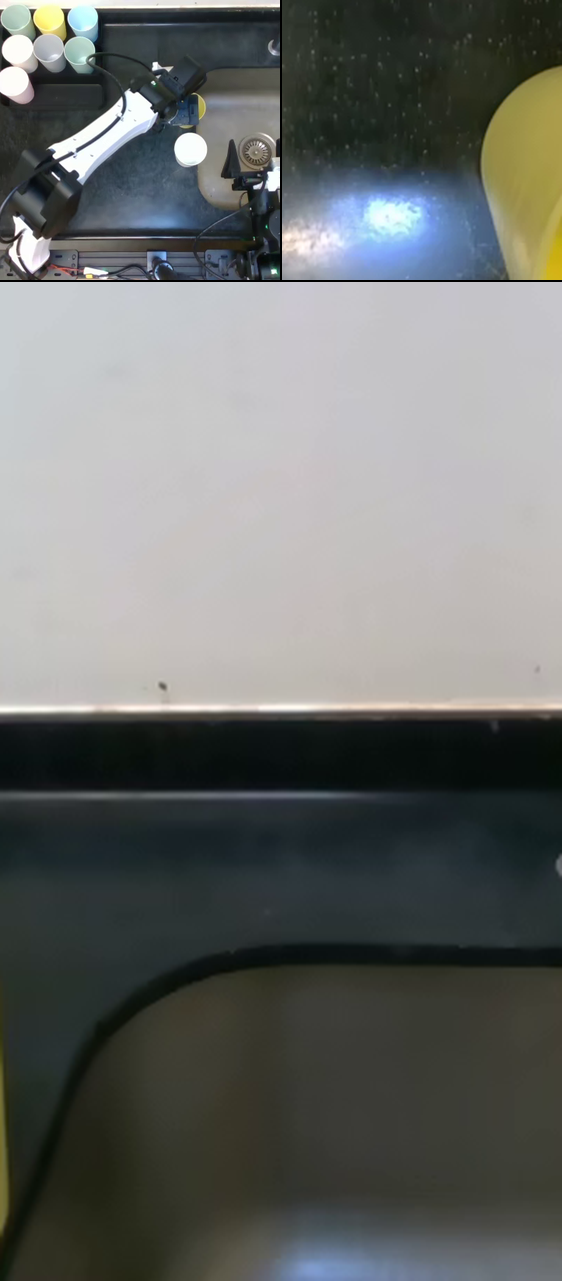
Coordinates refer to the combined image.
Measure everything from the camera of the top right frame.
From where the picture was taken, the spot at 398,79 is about 15.4 cm away.
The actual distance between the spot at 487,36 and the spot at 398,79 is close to 3.1 cm.
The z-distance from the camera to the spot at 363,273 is 16.4 cm.
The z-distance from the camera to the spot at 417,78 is 15.5 cm.
